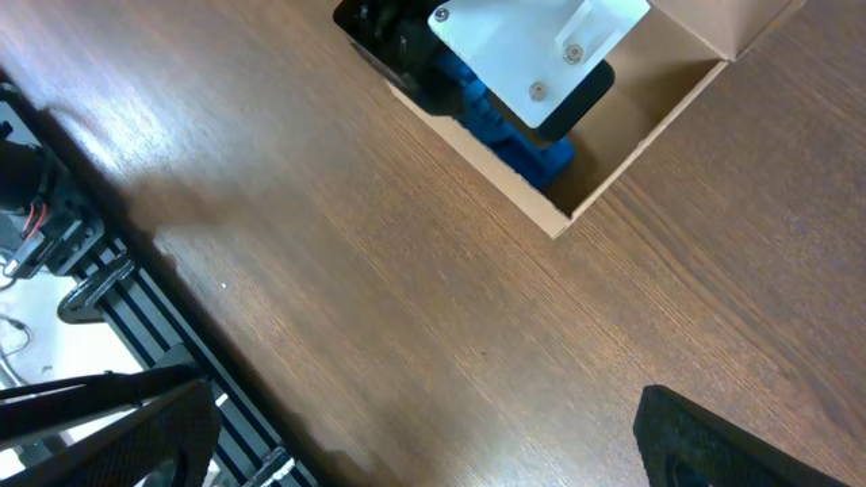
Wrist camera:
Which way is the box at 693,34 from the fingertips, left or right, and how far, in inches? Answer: Right by 6.3 inches.
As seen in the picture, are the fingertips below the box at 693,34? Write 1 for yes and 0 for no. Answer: 1.
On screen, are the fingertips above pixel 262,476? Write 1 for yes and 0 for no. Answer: 1.
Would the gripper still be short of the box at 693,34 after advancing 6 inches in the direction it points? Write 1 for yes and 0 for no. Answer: 1
